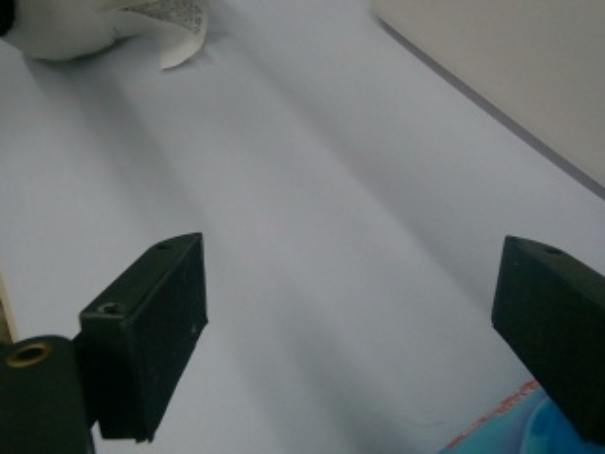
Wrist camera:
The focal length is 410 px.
Q: nearer the camera? point (307,244) or point (135,180)
Answer in JSON.
A: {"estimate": "point (307,244)"}
Q: Measure how far point (135,180) and point (532,224) are from each other. [mm] Answer in JSON.
A: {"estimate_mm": 219}
Q: Is distance camera to point (532,224) smaller than 300 millimetres? Answer in JSON.
A: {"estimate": true}
Q: how far away is point (227,267) from the camera in this shot
[mm] Answer in JSON.
A: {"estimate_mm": 207}
Q: Tell me how far into the scene point (70,290) sits, measured from the camera. [mm] Answer in JSON.
A: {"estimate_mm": 213}
